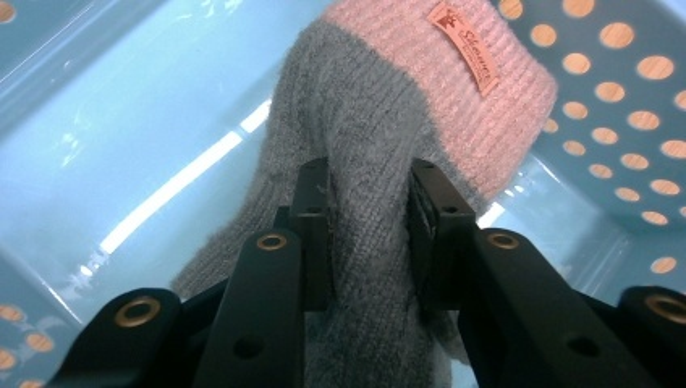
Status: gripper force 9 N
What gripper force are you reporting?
I'm reporting a gripper force of 9 N.

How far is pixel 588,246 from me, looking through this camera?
Estimated at 17.1 cm.

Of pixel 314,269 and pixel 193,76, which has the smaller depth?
Pixel 314,269 is nearer.

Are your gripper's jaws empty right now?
No, they're holding something.

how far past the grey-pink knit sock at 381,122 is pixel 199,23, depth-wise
Approximately 6.9 cm.

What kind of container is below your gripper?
A plastic basket with holes

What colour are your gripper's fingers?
My gripper's fingers are black.

